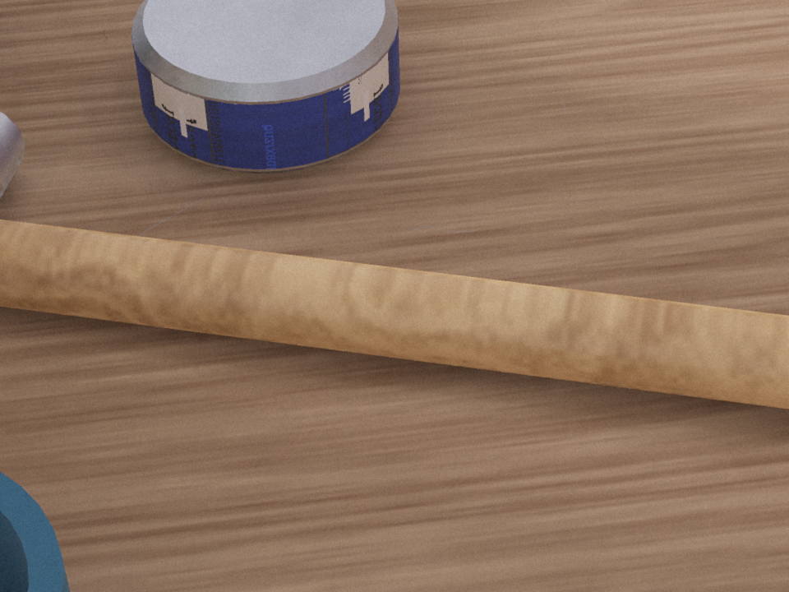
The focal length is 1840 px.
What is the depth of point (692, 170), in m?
0.58
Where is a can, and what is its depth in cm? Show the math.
Location: (266, 78)
Endpoints: (139, 86), (399, 86)
Span in pixels = 399 - 139 = 260 px
Real span ≈ 8.3 cm
Depth = focal length · real span / span in pixels = 1840 · 8.3 / 260 = 58.7 cm
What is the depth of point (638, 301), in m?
0.50
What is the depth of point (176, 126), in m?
0.57
